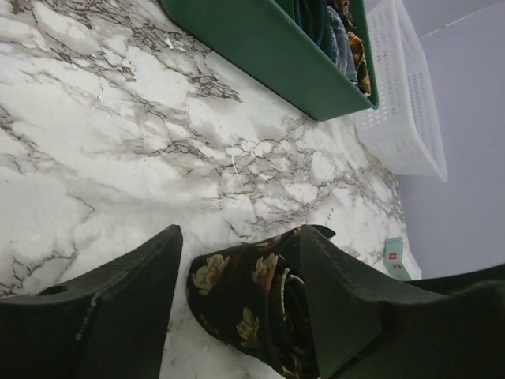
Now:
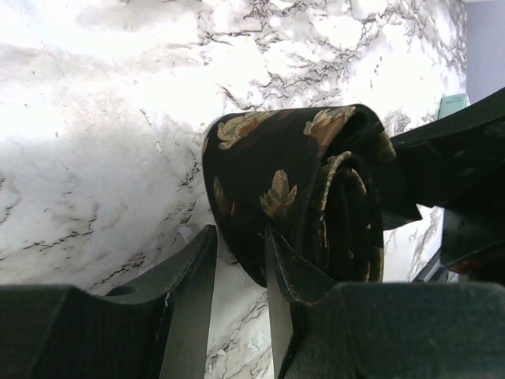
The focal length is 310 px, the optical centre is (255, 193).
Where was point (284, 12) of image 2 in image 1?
[267, 181]
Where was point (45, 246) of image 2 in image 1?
hidden
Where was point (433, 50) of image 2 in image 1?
[373, 205]
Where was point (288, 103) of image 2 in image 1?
[267, 235]
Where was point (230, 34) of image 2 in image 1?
[235, 193]
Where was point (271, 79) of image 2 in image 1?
[257, 220]
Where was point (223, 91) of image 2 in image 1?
[229, 225]
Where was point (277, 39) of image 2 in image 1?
[262, 196]
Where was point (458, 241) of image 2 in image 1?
hidden
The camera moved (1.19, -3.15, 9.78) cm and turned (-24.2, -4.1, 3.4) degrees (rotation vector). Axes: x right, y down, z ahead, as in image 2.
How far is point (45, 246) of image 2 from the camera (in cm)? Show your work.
Same point in image 1: hidden, so can't triangulate
Depth: about 11.4 cm
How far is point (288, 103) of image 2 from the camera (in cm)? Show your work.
Same point in image 1: (267, 235)
Lens distortion: small
Corrected for the turn = (267, 235) rotated by (24.2, 4.1, -3.4) degrees = (289, 100)
Shift in y = 100 - 103 = -3 px, too small to triangulate
Depth: about 20.8 cm
